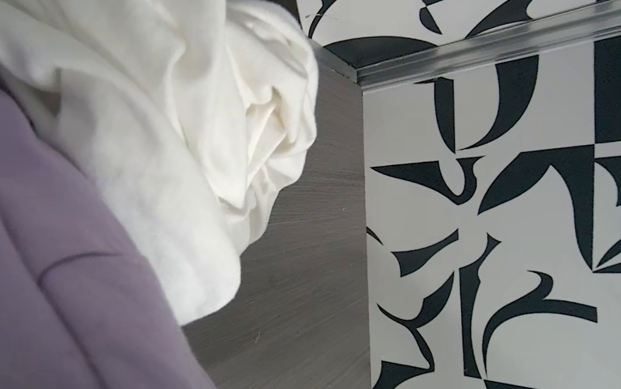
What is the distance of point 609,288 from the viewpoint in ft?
2.134

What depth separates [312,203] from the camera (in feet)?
1.804

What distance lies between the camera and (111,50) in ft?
0.363

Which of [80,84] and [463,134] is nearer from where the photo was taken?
[80,84]

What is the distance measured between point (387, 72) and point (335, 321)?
16.26 inches

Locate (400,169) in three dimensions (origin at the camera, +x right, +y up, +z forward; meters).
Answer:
(0.148, 0.037, 0.776)

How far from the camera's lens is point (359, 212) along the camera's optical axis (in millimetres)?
696

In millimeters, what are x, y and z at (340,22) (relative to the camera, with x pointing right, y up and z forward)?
(32, 212, 592)

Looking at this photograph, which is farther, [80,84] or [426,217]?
[426,217]

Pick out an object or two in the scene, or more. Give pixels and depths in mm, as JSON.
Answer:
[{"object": "cream-white cloth", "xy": [135, 73], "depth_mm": 112}]

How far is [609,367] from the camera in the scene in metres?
0.644

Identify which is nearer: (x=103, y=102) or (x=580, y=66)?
(x=103, y=102)

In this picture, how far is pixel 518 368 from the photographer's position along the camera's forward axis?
0.688 meters

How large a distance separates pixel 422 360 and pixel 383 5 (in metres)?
0.531

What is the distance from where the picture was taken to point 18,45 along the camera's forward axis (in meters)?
0.098

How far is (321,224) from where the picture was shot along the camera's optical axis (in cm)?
56.5

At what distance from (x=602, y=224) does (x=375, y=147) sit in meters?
0.335

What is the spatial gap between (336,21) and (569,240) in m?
0.440
